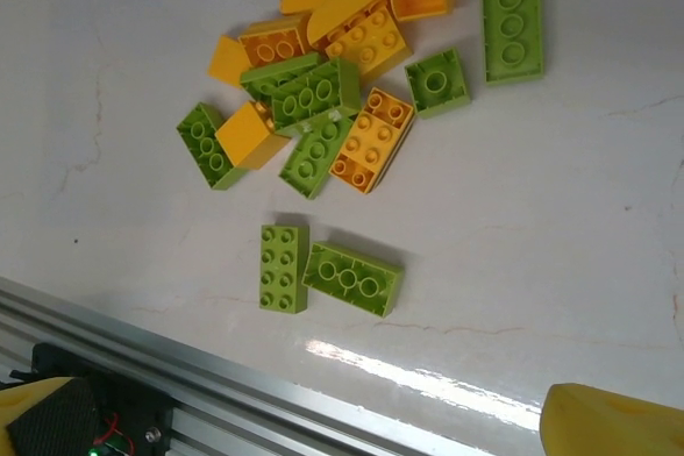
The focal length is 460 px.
### If y grows downward from the top of the photo, does the orange-yellow brick at pixel column 248, row 140 have a smaller y than the green lego at pixel column 512, row 1?
1) yes
2) no
2

### If the arm was aimed at the orange-yellow brick at pixel column 248, row 140 but stopped at the green lego at pixel column 512, row 1, on which side of its target did it miss, left or right?
1) left
2) right
2

### If I put my fingers on the right side of the orange-yellow brick at pixel column 248, row 140, from the camera's view, are they between the orange-yellow brick at pixel column 248, row 140 and the green lego at pixel column 512, row 1?
1) yes
2) no
1

